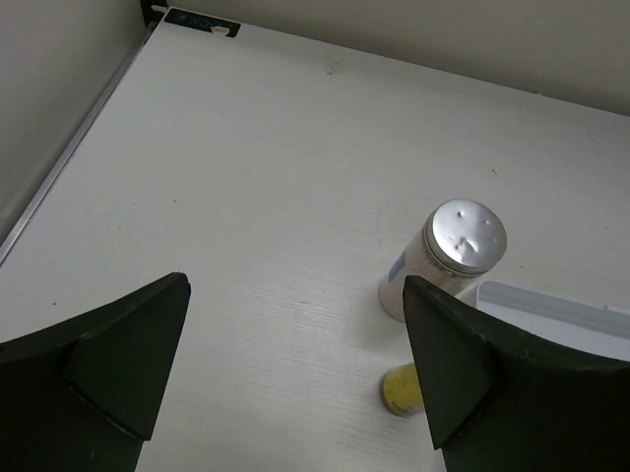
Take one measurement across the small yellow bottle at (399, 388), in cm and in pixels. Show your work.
Physical size ~ 4.0 cm
Edge pixels: (395, 367), (406, 415)
Size in the image = sqrt((406 - 395)**2 + (415 - 367)**2) = 49 px
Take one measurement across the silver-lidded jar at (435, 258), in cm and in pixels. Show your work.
Physical size ~ 5.4 cm
Edge pixels: (414, 237), (465, 287)
Size in the image = sqrt((465 - 414)**2 + (287 - 237)**2) = 71 px
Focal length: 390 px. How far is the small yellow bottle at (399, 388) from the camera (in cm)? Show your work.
Distance from the camera = focal length * physical size / size in the image = 390 * 4.0 / 49 = 31.8 cm
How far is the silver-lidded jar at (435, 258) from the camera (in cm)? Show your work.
Distance from the camera = focal length * physical size / size in the image = 390 * 5.4 / 71 = 29.7 cm
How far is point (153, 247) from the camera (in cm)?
41.1
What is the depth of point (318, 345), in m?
0.381
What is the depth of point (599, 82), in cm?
55.2
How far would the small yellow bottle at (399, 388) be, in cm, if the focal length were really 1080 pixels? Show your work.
Distance from the camera = focal length * physical size / size in the image = 1080 * 4.0 / 49 = 88.2 cm
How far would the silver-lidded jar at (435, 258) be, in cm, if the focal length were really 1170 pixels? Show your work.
Distance from the camera = focal length * physical size / size in the image = 1170 * 5.4 / 71 = 89.0 cm
